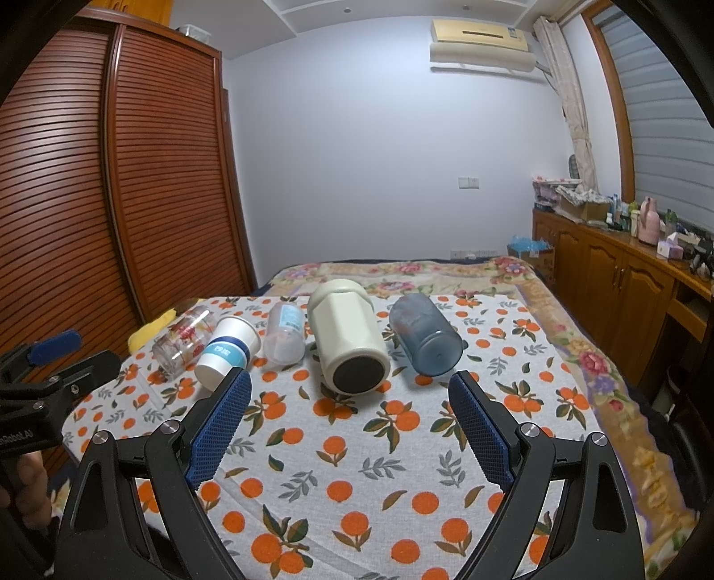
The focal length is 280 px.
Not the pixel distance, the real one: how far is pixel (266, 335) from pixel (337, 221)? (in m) 2.034 metres
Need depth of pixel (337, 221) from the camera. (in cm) 225.6 centimetres
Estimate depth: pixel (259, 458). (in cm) 21.4 centimetres
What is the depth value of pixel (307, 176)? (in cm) 213.7 centimetres
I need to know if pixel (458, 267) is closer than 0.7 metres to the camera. No
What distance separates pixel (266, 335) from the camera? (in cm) 33.8 centimetres
